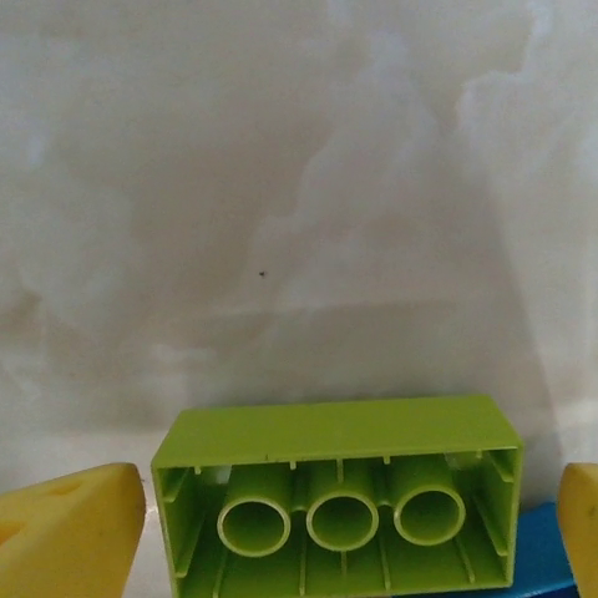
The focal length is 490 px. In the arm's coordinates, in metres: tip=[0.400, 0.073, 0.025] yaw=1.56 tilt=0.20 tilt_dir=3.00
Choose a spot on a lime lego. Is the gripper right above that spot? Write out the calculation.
Lime lego: at (336, 485)
Spot straight below the gripper: (352, 489)
Gap right in the picture ~ -0.003 m
Gap up in the picture ~ 0.005 m
Picture right, in the arm's axes = (cos(yaw), sin(yaw)) = (cos(1.56), sin(1.56)) = (0.011, 1.000)
Picture up, in the arm's axes = (-sin(yaw), cos(yaw)) = (-1.000, 0.011)
Move = gap right * picture right + gap up * picture up = -0.003 * (0.011, 1.000) + 0.005 * (-1.000, 0.011) = (-0.005, -0.003) m
Goal = tip + move = (0.400, 0.073) + (-0.005, -0.003) = (0.395, 0.070) m
Distance to move = sqrt((-0.005)**2 + (-0.003)**2) = 0.006 m
Lined up (within 0.02 m)? 0.006 < 0.02, so yes
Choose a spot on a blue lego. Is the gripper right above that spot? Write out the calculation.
Blue lego: at (550, 548)
Spot straight below the gripper: (352, 489)
Gap right in the picture ~ 0.043 m
Gap up in the picture ~ -0.022 m
Picture right, in the arm's axes = (cos(yaw), sin(yaw)) = (cos(1.56), sin(1.56)) = (0.011, 1.000)
Picture up, in the arm's axes = (-sin(yaw), cos(yaw)) = (-1.000, 0.011)
Move = gap right * picture right + gap up * picture up = 0.043 * (0.011, 1.000) + (-0.022) * (-1.000, 0.011) = (0.022, 0.043) m
Goal = tip + move = (0.400, 0.073) + (0.022, 0.043) = (0.422, 0.116) m
Distance to move = sqrt(0.022**2 + 0.043**2) = 0.048 m
Lined up (within 0.02 m)? 0.048 >= 0.02, so no
